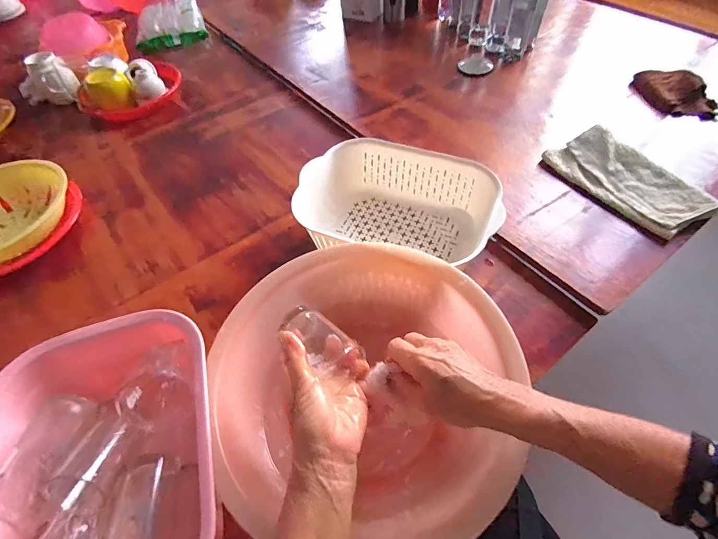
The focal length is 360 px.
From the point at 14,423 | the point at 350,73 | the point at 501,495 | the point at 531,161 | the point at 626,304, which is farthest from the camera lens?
the point at 626,304

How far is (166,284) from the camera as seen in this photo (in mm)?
592

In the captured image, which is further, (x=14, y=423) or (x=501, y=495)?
(x=14, y=423)

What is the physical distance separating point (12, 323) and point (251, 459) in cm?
49.3

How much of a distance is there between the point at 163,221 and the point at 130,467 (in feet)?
1.486

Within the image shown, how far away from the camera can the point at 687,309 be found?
121.7 centimetres

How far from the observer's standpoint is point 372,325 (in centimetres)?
52.8

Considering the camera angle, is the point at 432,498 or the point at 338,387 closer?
the point at 338,387

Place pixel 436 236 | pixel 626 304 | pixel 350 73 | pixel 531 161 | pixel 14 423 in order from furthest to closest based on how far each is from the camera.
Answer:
pixel 626 304 → pixel 350 73 → pixel 531 161 → pixel 436 236 → pixel 14 423

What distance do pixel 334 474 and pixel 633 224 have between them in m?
0.582

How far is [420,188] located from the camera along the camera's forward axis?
2.070 feet

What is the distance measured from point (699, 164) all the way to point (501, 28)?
1.708 feet

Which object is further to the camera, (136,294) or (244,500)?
(136,294)

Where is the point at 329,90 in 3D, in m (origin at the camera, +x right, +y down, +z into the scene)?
(-0.072, -0.435, 0.875)

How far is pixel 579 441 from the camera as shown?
27.3 centimetres

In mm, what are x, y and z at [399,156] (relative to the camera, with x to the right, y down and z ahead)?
(69, -190, 607)

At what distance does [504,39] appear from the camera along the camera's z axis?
34.51 inches

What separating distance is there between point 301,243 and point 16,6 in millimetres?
1735

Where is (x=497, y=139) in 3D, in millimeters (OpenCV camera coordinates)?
(272, -254, 707)

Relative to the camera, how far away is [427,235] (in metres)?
0.612

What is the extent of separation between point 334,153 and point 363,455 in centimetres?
44.7

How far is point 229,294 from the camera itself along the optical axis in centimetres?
57.7

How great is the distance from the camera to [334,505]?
27.3 cm
